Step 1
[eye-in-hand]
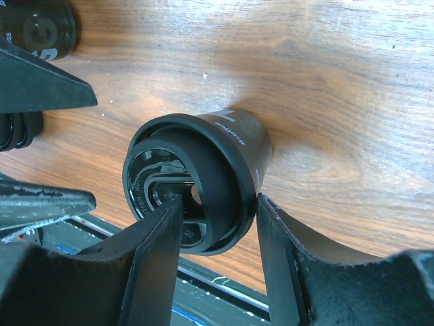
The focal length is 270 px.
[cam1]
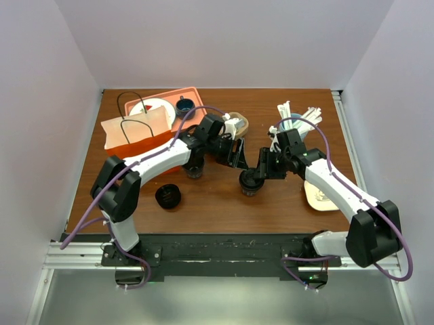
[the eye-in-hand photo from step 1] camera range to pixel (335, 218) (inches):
9.0
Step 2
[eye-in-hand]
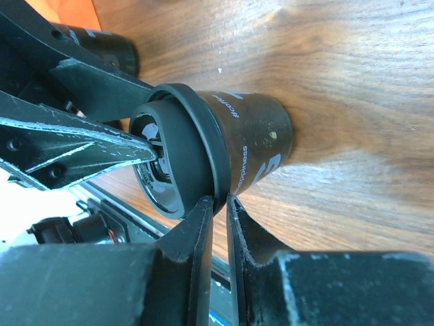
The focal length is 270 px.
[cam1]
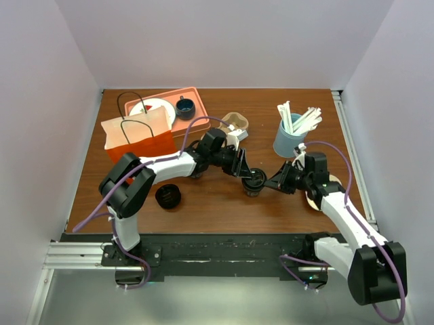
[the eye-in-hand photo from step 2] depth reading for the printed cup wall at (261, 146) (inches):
6.5
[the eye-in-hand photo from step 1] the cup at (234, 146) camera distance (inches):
5.4
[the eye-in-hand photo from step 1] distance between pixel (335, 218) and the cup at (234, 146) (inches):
5.5
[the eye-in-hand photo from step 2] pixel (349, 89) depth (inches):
6.7
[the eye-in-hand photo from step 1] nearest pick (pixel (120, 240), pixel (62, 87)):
pixel (120, 240)
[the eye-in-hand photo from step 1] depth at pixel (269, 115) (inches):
8.6
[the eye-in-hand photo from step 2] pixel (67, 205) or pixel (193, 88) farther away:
pixel (67, 205)
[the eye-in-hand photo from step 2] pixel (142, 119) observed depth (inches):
6.1
